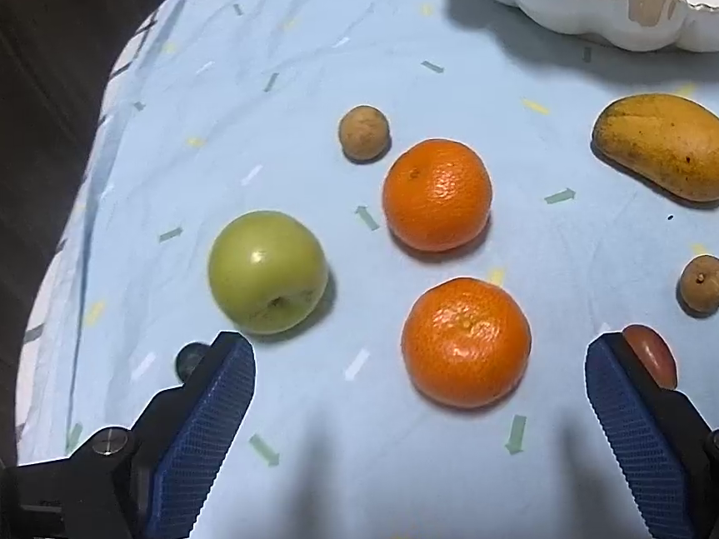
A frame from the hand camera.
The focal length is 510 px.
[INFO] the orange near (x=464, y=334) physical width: 1.7 inches
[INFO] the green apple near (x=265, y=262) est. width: 1.8 inches
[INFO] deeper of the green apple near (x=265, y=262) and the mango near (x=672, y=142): the mango
